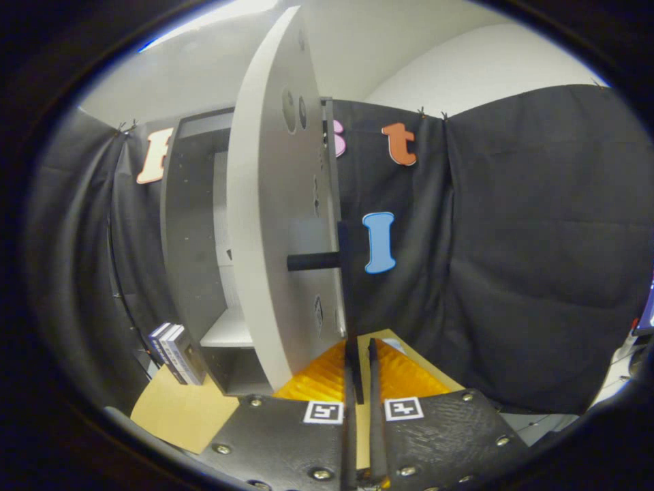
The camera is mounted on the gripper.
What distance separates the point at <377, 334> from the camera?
About 39.7 in.
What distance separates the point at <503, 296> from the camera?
About 30.3 in.
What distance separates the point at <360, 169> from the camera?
About 36.5 in.
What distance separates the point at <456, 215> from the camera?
About 41.1 in.
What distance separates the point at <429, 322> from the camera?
About 45.4 in.
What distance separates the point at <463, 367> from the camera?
About 38.7 in.
